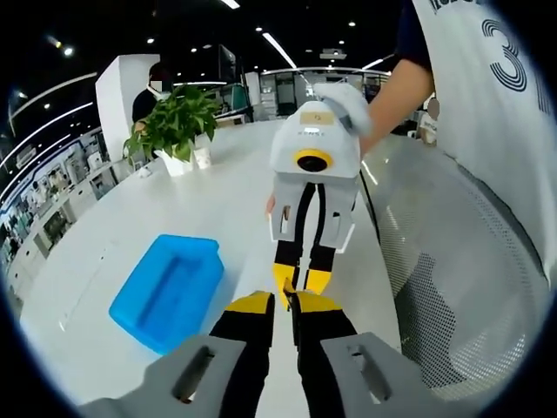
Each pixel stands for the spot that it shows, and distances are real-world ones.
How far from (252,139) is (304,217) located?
886 mm

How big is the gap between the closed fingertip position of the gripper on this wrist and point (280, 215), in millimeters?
79

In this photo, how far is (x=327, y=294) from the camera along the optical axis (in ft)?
0.683

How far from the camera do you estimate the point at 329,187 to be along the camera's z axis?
0.542 ft

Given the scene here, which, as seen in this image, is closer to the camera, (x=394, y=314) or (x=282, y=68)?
(x=394, y=314)

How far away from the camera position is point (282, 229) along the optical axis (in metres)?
0.173

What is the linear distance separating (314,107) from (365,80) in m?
6.134

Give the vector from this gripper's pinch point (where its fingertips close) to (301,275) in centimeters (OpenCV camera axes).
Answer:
(2.4, 3.1, 12.3)

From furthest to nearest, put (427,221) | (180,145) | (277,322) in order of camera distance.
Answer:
(180,145), (427,221), (277,322)

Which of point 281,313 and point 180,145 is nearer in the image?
point 281,313

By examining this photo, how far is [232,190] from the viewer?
18.44 inches

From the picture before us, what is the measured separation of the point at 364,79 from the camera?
4.125m

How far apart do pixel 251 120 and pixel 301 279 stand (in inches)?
71.96

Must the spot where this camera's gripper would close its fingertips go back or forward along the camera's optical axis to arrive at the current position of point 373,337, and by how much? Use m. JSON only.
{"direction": "back", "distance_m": 0.064}

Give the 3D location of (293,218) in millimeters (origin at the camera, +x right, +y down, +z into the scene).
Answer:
(12, 7, 170)

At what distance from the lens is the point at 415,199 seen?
0.815ft

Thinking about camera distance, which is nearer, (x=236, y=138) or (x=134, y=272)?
(x=134, y=272)

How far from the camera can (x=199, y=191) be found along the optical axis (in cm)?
49.0

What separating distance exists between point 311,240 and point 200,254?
0.176 metres

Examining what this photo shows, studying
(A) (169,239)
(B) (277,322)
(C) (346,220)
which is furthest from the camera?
(A) (169,239)

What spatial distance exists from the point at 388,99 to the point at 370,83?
6.018 m

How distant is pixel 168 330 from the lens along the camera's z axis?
166mm

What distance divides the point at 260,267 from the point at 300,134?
0.200m

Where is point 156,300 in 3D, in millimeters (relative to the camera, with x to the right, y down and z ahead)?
(-186, 135, 202)

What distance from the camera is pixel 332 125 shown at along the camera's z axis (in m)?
0.110

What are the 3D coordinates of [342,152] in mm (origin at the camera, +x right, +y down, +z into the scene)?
(42, -39, 116)

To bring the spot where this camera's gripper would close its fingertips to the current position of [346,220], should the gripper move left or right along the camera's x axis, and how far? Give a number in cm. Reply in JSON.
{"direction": "right", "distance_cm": 5.6}
